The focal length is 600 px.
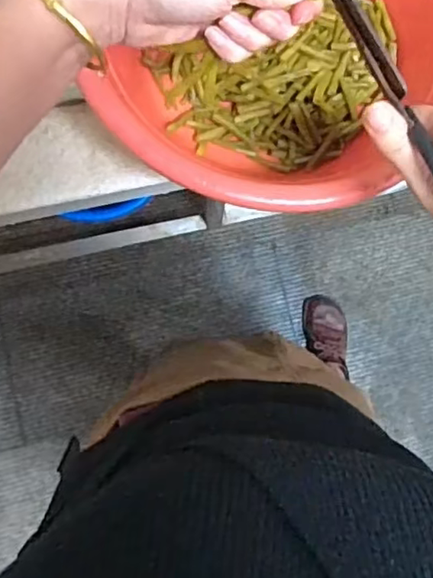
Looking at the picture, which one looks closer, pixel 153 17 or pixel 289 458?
pixel 289 458

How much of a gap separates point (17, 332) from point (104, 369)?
19.3cm

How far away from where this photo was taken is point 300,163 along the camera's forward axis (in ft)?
1.752

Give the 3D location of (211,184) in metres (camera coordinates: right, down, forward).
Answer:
(-0.003, -0.074, 0.424)

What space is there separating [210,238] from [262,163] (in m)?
0.799

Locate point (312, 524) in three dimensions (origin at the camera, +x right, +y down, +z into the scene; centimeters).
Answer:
(3.5, 8.3, 22.1)

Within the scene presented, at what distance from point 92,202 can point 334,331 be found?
2.853 feet

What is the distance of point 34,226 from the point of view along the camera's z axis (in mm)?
1289

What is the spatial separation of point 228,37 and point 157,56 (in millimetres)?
230

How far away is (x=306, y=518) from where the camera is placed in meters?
0.222

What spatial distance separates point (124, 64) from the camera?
517mm

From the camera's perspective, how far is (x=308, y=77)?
51.9cm

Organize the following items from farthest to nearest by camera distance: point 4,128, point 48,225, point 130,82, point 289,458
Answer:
point 48,225, point 130,82, point 4,128, point 289,458

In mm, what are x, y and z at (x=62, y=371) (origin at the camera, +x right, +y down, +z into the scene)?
(-316, 169, 1361)

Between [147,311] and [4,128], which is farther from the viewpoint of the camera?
[147,311]

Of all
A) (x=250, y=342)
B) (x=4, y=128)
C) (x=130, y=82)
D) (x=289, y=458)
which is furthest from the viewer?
(x=250, y=342)

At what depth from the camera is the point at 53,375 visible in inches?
53.39

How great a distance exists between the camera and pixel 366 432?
0.410 meters

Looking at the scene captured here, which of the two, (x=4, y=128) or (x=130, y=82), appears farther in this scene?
(x=130, y=82)

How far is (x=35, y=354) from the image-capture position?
1349mm

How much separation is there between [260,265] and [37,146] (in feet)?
2.793

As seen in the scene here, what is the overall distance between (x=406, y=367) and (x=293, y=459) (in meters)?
1.206

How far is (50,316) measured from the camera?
1343mm
